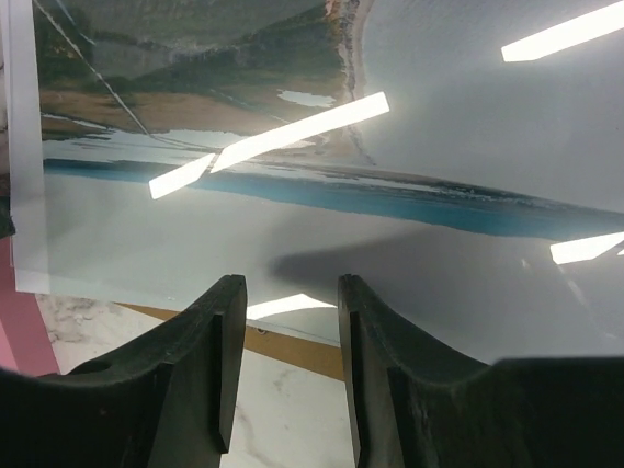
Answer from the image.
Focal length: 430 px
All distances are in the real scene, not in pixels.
Measured point to point, point x=552, y=57 and point x=146, y=203 are 15.6 cm apart.
Measured from the camera, point x=370, y=430 is 8.0 cm away.
The estimated depth of point x=101, y=312 from the camera is 21.8 cm.
